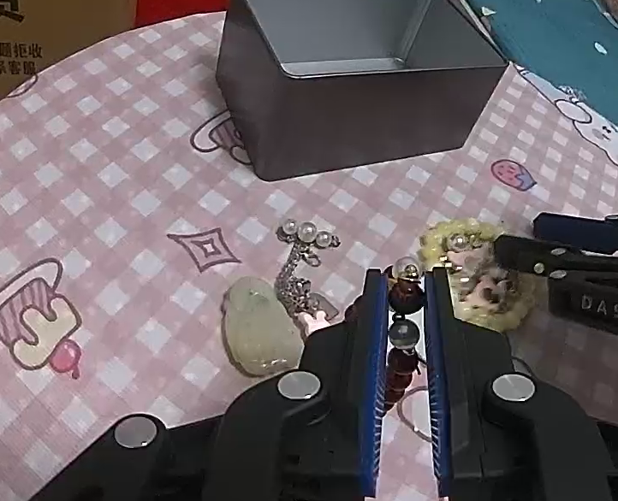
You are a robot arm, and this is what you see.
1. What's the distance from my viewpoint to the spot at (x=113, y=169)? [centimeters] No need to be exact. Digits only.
26
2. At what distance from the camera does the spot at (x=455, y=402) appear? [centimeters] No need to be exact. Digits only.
8
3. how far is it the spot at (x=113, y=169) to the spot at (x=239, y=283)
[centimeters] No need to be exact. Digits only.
9
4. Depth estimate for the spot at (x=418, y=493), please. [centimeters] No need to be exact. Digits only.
20
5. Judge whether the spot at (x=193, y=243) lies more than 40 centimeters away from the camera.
No
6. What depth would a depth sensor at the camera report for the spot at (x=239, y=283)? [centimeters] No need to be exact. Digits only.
23
